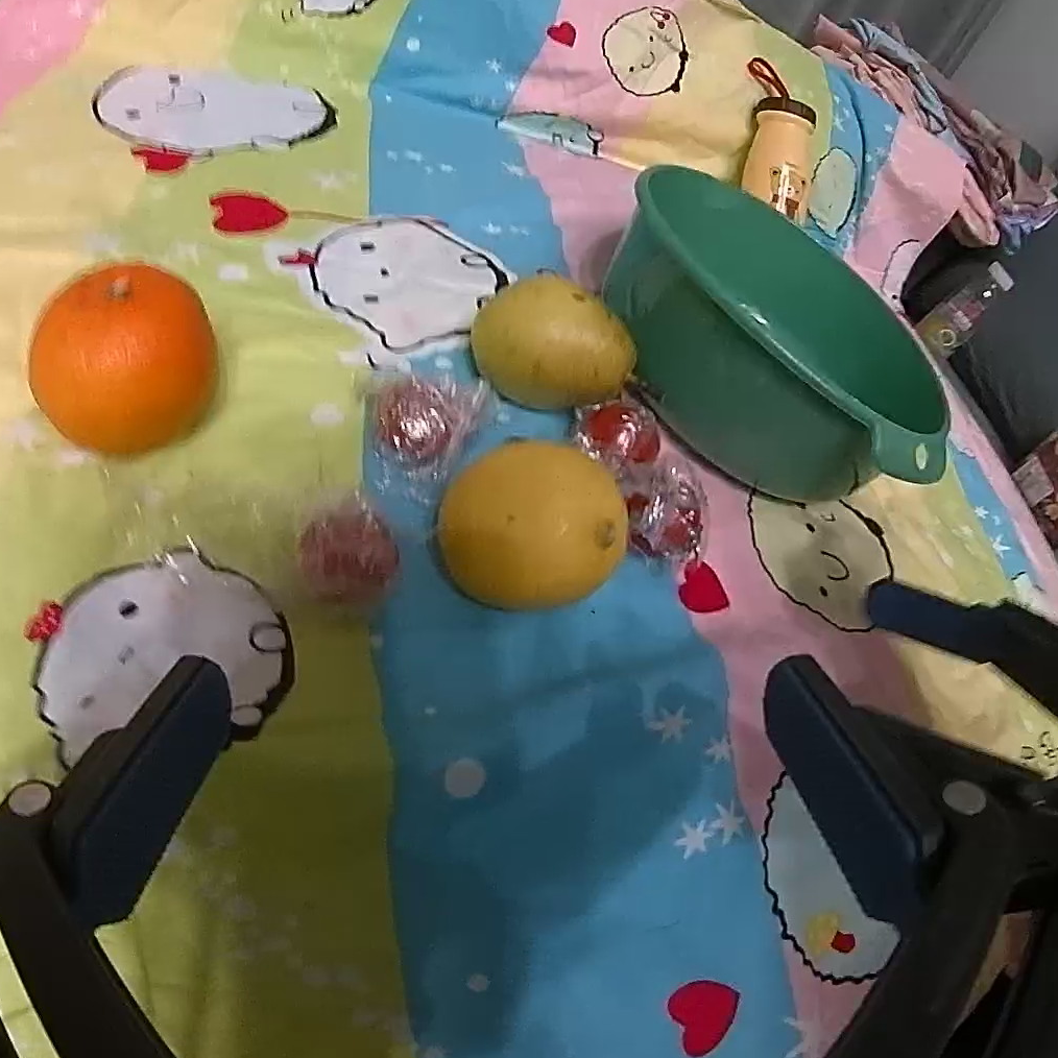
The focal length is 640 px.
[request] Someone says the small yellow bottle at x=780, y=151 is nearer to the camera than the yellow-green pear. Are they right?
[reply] No.
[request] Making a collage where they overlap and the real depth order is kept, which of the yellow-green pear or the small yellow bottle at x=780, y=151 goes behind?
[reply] The small yellow bottle.
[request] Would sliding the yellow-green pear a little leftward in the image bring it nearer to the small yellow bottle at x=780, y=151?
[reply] No.
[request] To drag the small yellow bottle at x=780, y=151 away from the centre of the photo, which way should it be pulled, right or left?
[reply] Right.
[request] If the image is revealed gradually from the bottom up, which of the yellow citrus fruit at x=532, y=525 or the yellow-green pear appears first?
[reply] The yellow citrus fruit.
